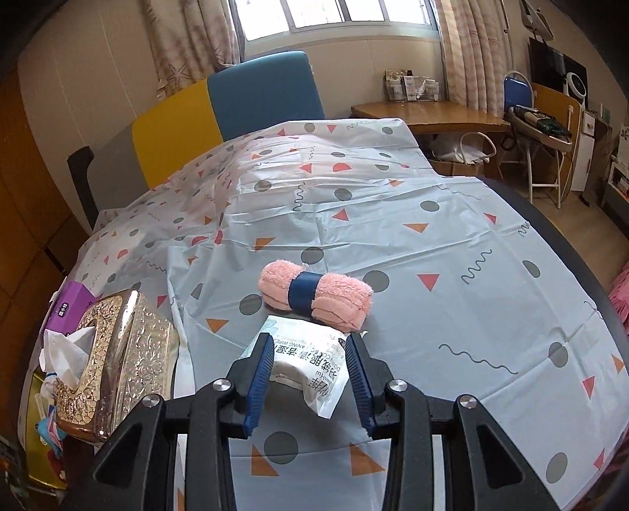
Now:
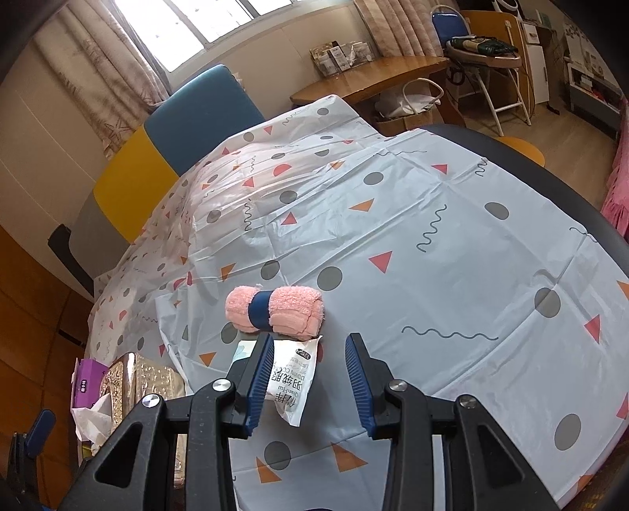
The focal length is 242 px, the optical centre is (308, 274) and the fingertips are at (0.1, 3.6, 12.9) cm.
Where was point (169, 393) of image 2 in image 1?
[163, 349]
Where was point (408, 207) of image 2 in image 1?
[458, 241]
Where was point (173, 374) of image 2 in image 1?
[172, 330]
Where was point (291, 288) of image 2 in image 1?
[344, 277]
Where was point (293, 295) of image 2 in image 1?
[348, 284]
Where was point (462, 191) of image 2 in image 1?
[506, 243]
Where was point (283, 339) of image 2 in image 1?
[321, 325]
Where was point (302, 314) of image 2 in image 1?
[353, 304]
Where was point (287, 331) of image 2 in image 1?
[328, 318]
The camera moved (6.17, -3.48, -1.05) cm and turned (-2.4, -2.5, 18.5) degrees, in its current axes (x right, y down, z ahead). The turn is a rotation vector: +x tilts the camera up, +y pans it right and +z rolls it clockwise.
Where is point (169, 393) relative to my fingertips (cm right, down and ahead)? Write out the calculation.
Match in image 1: (163, 349)
Lens distortion: too large to triangulate
Estimated depth ≈ 25.0 cm
Right of the camera ≈ -18.2 cm
Down from the camera ≈ 15.6 cm
Offset = (right, down, depth) − fingertips = (-18.2, 15.6, 25.0) − (0.1, 3.6, 12.9) = (-18.3, 12.0, 12.1) cm
Would closing now pinch that exact spot? no
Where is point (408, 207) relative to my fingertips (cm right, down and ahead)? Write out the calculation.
Match in image 1: (458, 241)
Lens distortion: too large to triangulate
Estimated depth ≈ 27.5 cm
Right of the camera ≈ 12.4 cm
Down from the camera ≈ -8.3 cm
Offset = (right, down, depth) − fingertips = (12.4, -8.3, 27.5) − (0.1, 3.6, 12.9) = (12.3, -11.9, 14.6) cm
Would closing now pinch that exact spot? no
